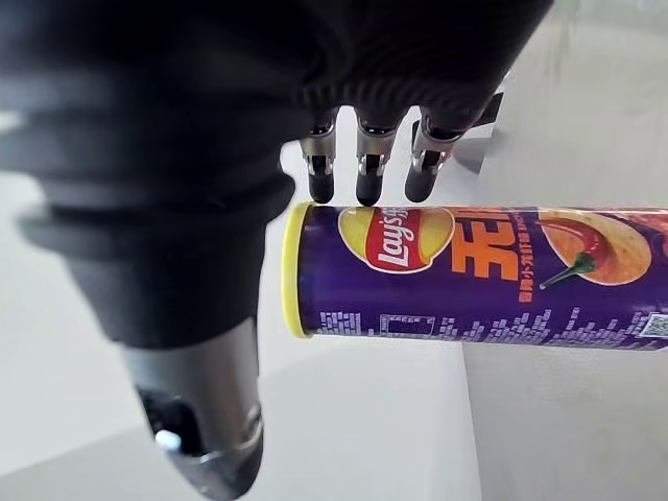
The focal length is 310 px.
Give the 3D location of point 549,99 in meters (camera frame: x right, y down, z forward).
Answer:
(0.280, -0.203, 0.394)

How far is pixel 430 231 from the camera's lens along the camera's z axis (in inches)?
5.15

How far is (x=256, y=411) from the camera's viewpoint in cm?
7.6

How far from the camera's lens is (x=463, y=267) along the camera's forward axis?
124mm

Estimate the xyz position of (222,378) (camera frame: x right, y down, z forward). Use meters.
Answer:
(-0.021, 0.024, 0.066)

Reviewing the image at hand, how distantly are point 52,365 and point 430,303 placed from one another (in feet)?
2.087

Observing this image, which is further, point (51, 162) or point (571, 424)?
point (571, 424)

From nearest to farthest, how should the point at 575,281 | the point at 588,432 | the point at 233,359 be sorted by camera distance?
the point at 233,359
the point at 575,281
the point at 588,432

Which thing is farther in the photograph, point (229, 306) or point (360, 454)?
point (360, 454)

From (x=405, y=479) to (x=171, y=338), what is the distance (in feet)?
1.725

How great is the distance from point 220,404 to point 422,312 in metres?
0.087

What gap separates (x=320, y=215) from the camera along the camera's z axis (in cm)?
14.3

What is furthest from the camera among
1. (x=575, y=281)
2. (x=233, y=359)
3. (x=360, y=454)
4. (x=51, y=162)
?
(x=360, y=454)

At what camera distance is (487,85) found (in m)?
0.069

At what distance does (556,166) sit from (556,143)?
0.028 metres

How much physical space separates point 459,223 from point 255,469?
114mm

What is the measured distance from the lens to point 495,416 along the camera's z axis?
45.3 centimetres

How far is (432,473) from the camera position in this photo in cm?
46.7

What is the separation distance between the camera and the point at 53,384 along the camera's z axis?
49.8 cm

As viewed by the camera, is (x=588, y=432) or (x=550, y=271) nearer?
(x=550, y=271)

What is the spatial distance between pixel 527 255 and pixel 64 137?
0.463 feet

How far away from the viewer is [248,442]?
7.6 cm

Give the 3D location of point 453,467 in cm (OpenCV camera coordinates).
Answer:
(19.1, 30.6, 47.1)
